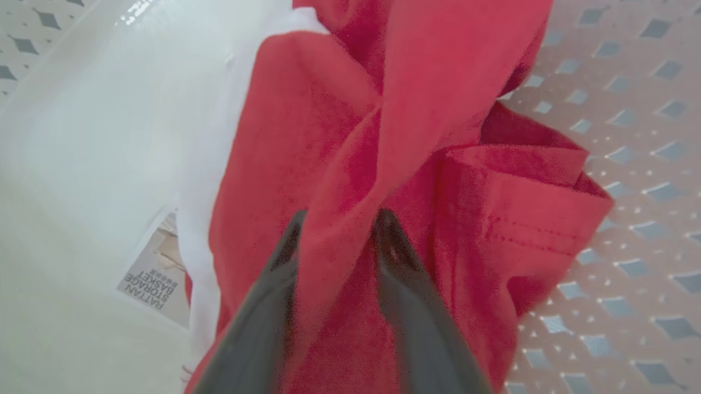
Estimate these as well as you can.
### So how far away from us is the surface at (75, 269) in this picture? Answer in cm.
15 cm

### how far away is the surface at (102, 134) from the surface at (51, 125)
Answer in cm.
2 cm

### hey which is further back, the surface at (600, 39) or the surface at (77, 30)
the surface at (77, 30)

### Depth check: which is nearer the camera, the surface at (102, 134) or the surface at (59, 28)?
the surface at (59, 28)

### i need the depth for the surface at (254, 17)
Answer in cm.
16 cm

### What distance is the surface at (51, 125) from the camera at? Answer in cm.
15 cm

